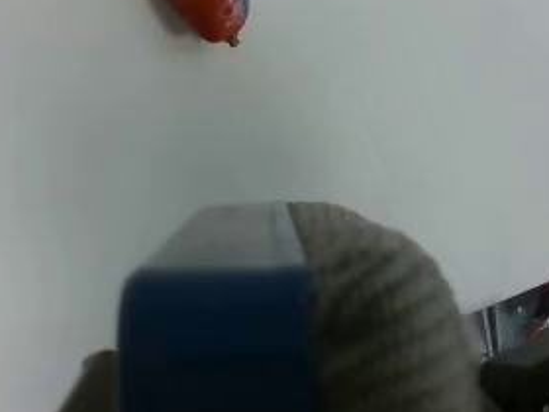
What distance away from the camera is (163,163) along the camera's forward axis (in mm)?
491

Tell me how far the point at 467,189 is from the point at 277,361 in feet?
1.945

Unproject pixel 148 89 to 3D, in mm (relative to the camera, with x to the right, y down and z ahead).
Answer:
(-51, -47, 482)

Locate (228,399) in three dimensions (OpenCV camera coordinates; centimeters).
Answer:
(-0.3, 1.3, 8.3)

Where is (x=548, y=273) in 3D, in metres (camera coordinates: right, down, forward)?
(0.167, 0.041, 0.740)

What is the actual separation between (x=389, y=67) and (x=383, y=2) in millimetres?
33

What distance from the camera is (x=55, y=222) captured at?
0.451 meters

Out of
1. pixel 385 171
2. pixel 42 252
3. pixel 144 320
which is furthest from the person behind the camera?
pixel 385 171

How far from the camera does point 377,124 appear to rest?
60.1cm

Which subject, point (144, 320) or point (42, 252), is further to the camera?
point (42, 252)

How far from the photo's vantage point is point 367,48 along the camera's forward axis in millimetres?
592

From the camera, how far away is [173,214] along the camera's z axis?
498 millimetres

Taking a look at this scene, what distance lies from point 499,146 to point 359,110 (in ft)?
0.433

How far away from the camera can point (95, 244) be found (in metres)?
0.467

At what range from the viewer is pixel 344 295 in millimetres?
85

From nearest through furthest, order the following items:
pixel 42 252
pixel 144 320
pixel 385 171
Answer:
pixel 144 320, pixel 42 252, pixel 385 171

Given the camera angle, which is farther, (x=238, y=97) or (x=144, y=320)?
(x=238, y=97)

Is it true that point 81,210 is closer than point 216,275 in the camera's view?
No

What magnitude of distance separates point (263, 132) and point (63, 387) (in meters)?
0.149

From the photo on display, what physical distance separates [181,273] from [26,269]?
367 mm

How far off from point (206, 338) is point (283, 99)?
467mm

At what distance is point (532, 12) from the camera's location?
71.0 centimetres

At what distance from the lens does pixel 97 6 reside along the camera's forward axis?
18.11 inches
